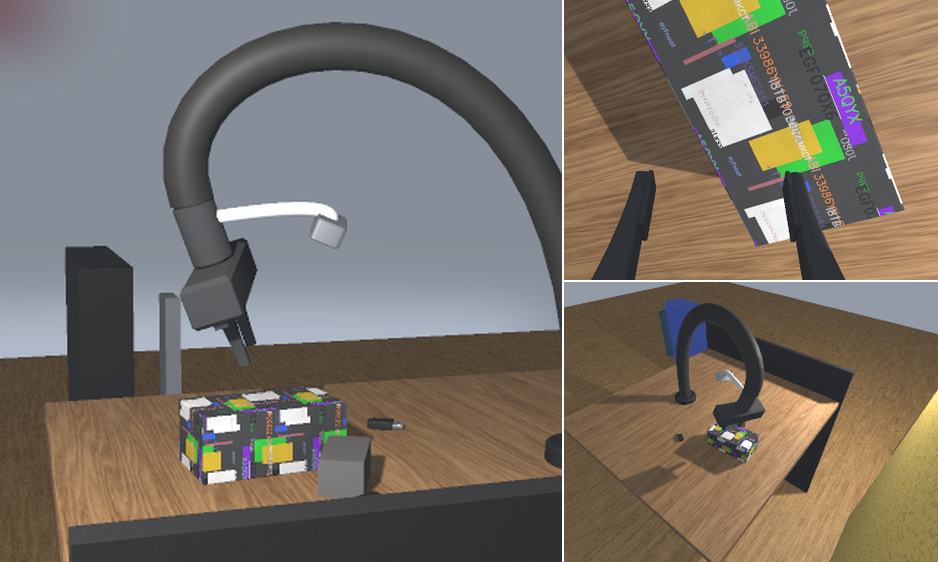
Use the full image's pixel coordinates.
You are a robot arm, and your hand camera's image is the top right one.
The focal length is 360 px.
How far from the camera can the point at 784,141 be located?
0.613 ft

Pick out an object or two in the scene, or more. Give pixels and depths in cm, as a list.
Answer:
- box (766,76): 17.3 cm

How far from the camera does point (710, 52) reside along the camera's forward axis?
171 mm

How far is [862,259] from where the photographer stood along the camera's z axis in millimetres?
296

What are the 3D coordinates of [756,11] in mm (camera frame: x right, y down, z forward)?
(2, -58, 161)

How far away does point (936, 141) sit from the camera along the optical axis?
249 millimetres

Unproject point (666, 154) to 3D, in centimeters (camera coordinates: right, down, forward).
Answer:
(-6.6, 1.1, 27.7)

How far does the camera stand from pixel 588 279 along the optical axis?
348 millimetres

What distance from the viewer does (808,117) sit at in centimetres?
18.0

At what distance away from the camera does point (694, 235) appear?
0.307 meters

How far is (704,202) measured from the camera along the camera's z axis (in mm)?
292

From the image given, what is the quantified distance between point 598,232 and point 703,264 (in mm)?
98
